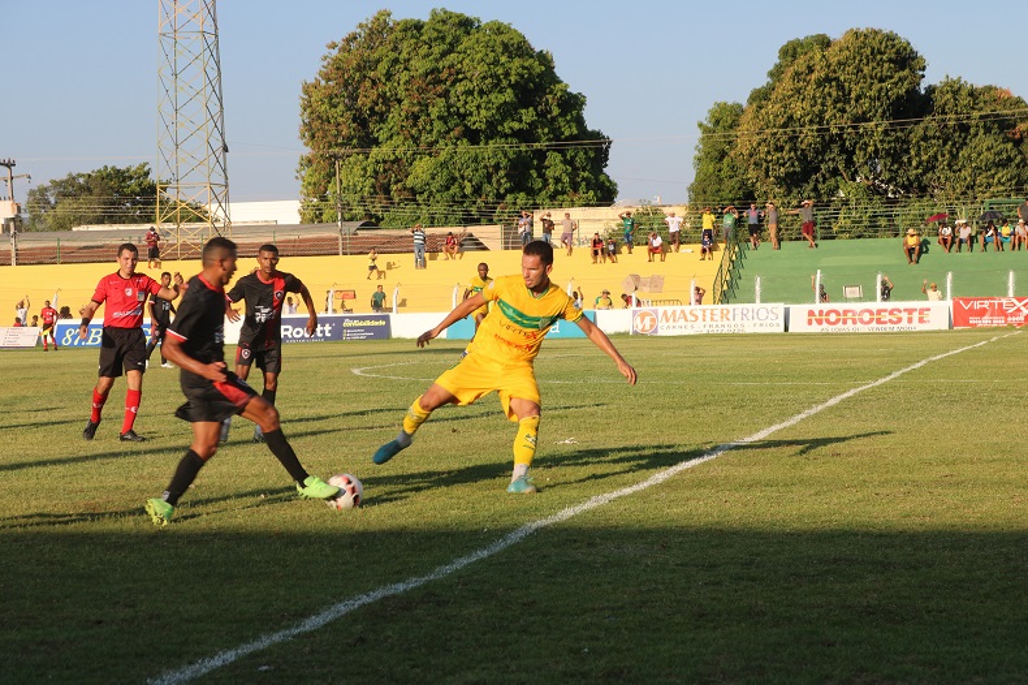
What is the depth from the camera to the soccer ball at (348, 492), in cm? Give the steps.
Edges: (345, 473), (345, 510)
Physical span across the view ≈ 25.7 cm
Span in the image = 510 − 473 = 37 px
Focal length ≈ 1280 px
Depth = focal length × physical span ÷ span in the image = 1280 × 25.7 ÷ 37 = 889.1 cm
